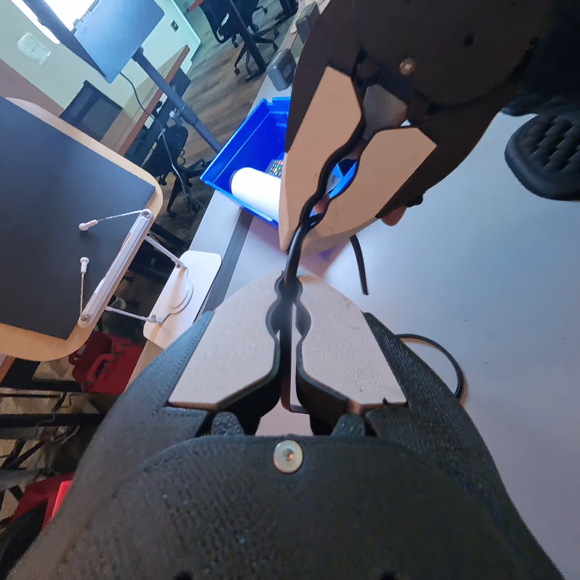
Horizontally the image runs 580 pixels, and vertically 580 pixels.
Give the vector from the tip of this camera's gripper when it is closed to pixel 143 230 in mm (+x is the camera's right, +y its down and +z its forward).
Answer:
(-253, -94, 276)

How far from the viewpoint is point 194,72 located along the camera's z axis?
4.413m

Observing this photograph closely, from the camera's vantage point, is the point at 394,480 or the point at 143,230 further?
the point at 143,230

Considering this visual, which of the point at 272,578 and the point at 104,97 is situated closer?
the point at 272,578

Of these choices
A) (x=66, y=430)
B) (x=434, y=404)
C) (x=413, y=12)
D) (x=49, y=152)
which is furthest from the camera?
(x=66, y=430)

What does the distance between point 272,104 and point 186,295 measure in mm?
435

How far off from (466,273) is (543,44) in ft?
0.620

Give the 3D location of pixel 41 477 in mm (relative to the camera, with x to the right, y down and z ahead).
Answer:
(-1758, 1328, 1722)

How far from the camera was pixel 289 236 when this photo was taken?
0.481 feet

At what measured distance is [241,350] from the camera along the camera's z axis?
7.9cm

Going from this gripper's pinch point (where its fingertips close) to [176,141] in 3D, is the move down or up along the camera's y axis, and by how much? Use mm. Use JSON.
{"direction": "up", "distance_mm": 1180}

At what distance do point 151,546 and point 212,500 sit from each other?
10 mm

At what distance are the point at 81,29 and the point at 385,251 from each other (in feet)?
2.180

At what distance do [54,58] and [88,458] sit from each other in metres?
5.468

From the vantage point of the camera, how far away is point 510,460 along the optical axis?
0.204 m

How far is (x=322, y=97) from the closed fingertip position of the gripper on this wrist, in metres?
0.090

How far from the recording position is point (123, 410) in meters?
0.062

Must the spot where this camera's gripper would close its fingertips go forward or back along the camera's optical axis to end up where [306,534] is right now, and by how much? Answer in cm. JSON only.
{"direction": "back", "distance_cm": 10.4}

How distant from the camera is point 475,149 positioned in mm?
329

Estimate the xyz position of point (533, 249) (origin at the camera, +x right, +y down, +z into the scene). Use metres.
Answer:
(0.253, -0.042, 0.253)

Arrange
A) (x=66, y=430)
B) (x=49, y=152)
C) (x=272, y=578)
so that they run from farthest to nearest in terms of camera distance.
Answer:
(x=66, y=430) > (x=49, y=152) > (x=272, y=578)

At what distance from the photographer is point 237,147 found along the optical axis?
20.41 inches

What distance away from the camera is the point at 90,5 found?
43.5cm

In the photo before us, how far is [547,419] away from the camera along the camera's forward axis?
20.3 centimetres

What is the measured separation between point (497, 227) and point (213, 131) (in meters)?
3.351

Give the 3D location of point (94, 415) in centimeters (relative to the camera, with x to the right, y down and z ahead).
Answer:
(-136.4, 87.3, 169.7)

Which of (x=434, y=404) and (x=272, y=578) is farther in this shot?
(x=434, y=404)
